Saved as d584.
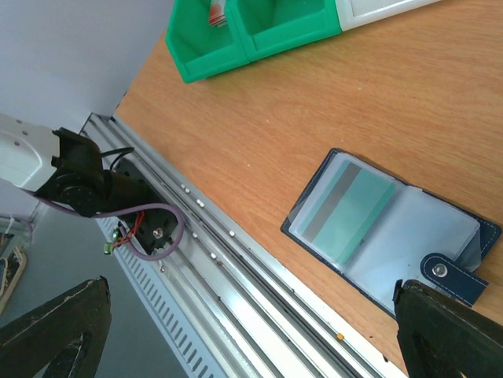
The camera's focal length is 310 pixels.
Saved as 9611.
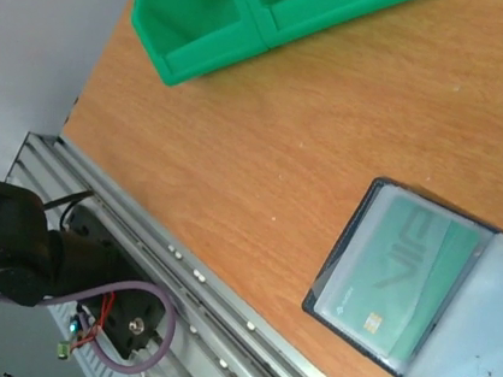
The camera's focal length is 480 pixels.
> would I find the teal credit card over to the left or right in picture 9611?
right
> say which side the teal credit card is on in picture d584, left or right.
right
